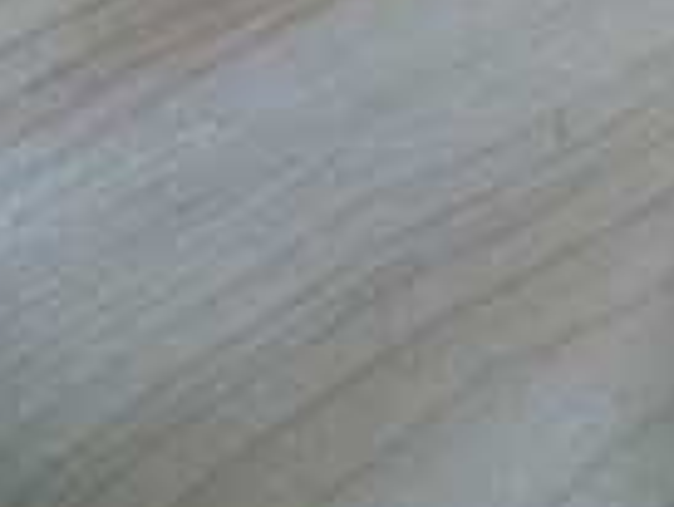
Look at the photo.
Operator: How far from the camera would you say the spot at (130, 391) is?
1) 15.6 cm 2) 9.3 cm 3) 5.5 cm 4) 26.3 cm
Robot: 2) 9.3 cm
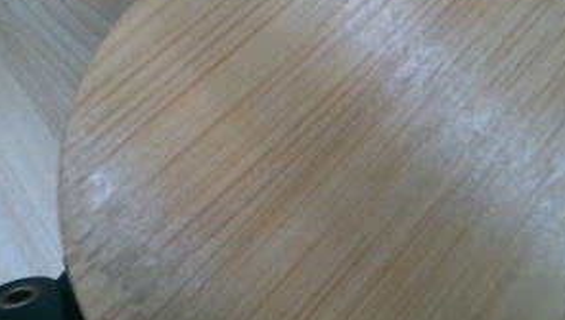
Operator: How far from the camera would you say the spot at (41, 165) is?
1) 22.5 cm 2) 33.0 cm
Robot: 1) 22.5 cm
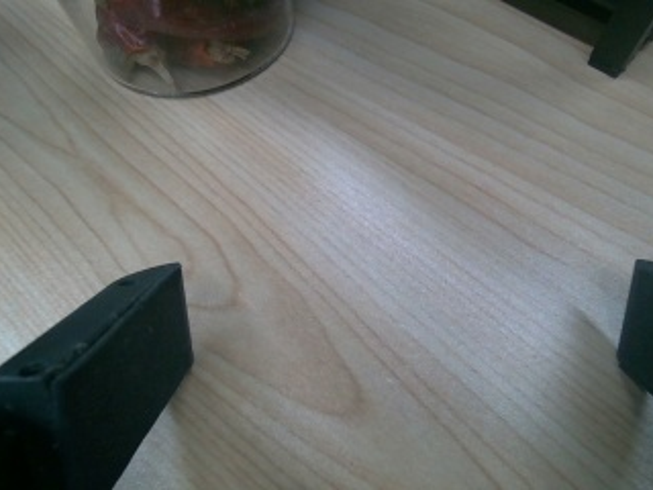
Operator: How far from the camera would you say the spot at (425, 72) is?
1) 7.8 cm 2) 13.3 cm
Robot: 2) 13.3 cm
